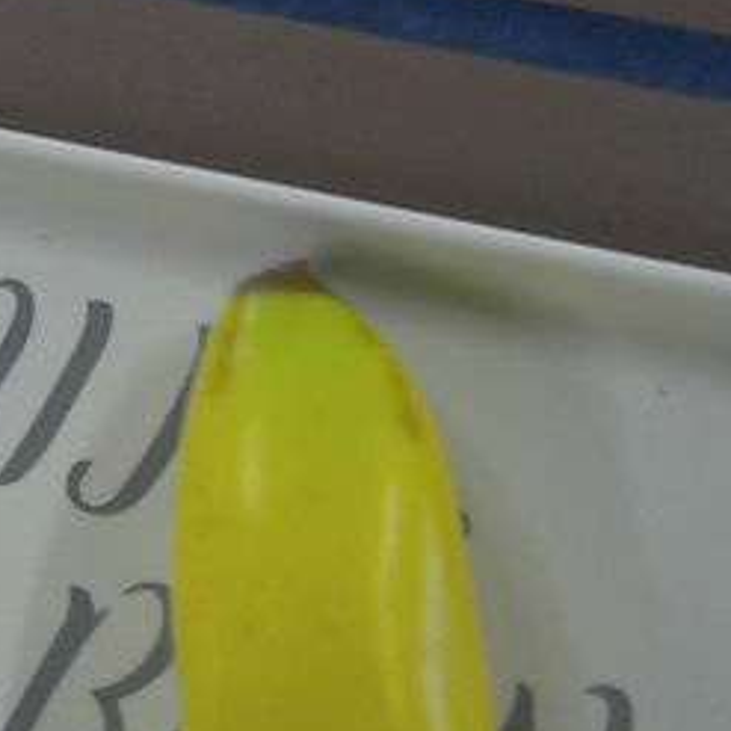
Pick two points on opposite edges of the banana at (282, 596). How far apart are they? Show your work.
Real size: about 3.4 cm
Opposite edges: (176, 603), (468, 584)
Size in pixels = sqrt((468 - 176)^2 + (603 - 584)^2) = 293 px
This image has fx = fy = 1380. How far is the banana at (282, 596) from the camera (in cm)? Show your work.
Depth = focal length * real size / size in pixels = 1380 * 3.4 / 293 = 16.0 cm
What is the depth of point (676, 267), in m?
0.183
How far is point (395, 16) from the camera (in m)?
0.203
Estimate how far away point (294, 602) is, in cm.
15.3
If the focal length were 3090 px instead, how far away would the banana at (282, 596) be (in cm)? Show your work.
Depth = focal length * real size / size in pixels = 3090 * 3.4 / 293 = 35.9 cm
